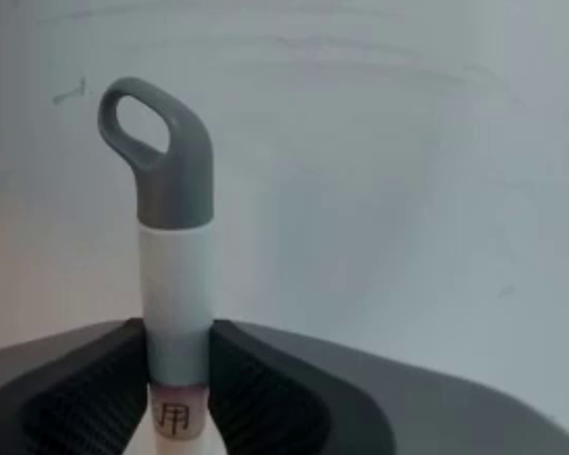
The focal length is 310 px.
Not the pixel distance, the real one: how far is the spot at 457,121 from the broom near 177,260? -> About 4.9 in, straight-line.
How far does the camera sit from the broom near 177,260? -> The broom near 177,260 sits about 3.6 in away.
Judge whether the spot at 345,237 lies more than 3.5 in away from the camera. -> Yes.
